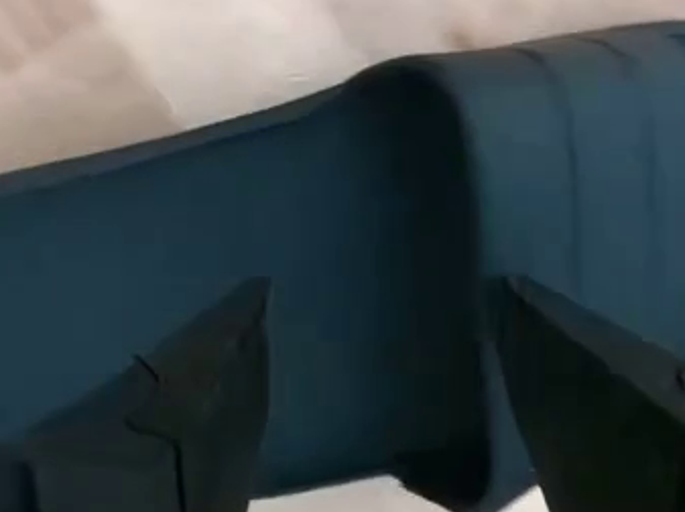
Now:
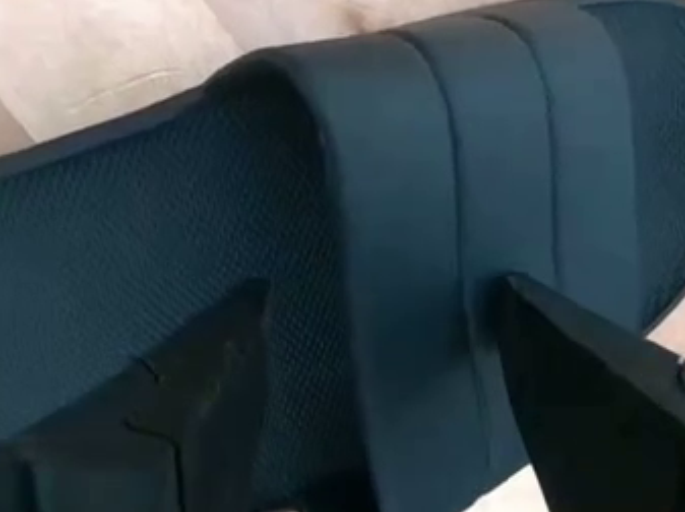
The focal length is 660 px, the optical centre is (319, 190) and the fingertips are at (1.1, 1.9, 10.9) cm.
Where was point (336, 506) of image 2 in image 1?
[444, 465]
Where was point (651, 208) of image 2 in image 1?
out of view
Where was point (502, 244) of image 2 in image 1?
[608, 244]
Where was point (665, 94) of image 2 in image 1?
out of view
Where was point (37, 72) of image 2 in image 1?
[190, 71]
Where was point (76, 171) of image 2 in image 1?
[225, 155]
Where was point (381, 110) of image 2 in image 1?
[504, 109]
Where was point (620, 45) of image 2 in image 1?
out of view
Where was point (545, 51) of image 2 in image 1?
[644, 75]
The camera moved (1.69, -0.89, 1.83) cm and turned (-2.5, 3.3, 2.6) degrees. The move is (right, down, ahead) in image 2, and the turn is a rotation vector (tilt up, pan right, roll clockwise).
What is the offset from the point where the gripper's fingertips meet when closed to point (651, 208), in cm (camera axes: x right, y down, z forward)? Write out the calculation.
Match in image 1: out of view, so can't triangulate
Depth by eye ≈ 15.5 cm
Right of the camera = (x − centre x) × depth / focal length = (651 − 319) × 15.5 / 660 = 7.8 cm
Down from the camera = (y − centre y) × depth / focal length = (208 − 190) × 15.5 / 660 = 0.4 cm
From the fingertips = (right, down, depth) − fingertips = (7.8, 0.4, 15.5) − (1.1, 1.9, 10.9) = (6.7, -1.5, 4.6) cm
Between the fingers? no
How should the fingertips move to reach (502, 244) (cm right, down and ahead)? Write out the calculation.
Match in image 1: (608, 244)
Lens distortion: small
Without the rotation = (608, 244) rotated by (2.5, -3.3, -2.6) degrees = (565, 202)
Disparity in x = 565 − 502 = 63 px
Pixels from centre = 565 − 319 = 246 px
Depth = (focal length × move right − pixels from centre × move ahead) / disparity = (660 × 1.69 − 246 × 1.83) / 63 = (1115.4 − 450.18) / 63 = 665.22 / 63 = 10.6 cm
Right of the camera = (x − centre x) × depth / focal length = (502 − 319) × 10.6 / 660 = 2.9 cm
Down from the camera = (y − centre y) × depth / focal length = (244 − 190) × 10.6 / 660 = 0.9 cm
From the fingertips = (right, down, depth) − fingertips = (2.9, 0.9, 10.6) − (1.1, 1.9, 10.9) = (1.8, -1.0, -0.3) cm
Between the fingers? maybe
